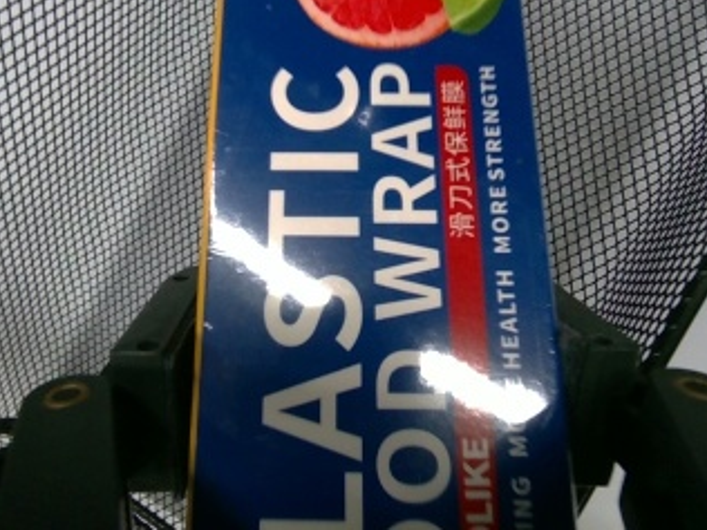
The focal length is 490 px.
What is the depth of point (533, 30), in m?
0.17
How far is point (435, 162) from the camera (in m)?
0.07
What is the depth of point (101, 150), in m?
0.21
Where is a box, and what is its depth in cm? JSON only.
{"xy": [379, 423], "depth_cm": 5.9}
